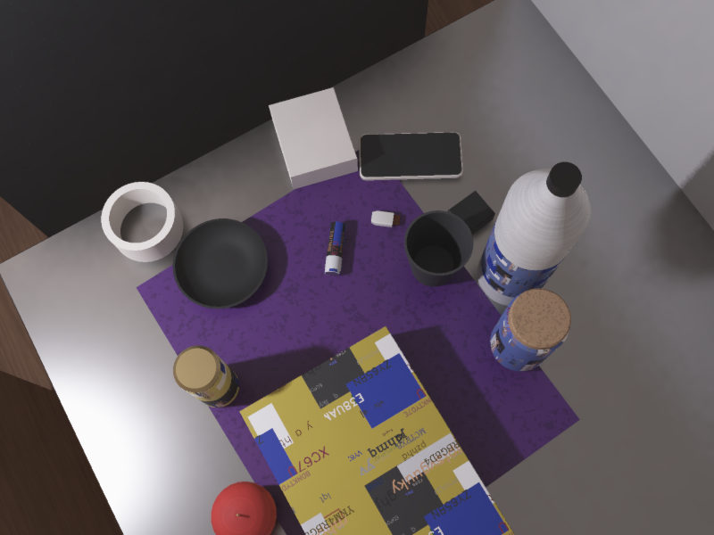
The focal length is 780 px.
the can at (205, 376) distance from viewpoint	857 mm
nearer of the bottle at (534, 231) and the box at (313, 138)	the bottle
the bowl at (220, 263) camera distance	1034 mm
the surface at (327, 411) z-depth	919 mm
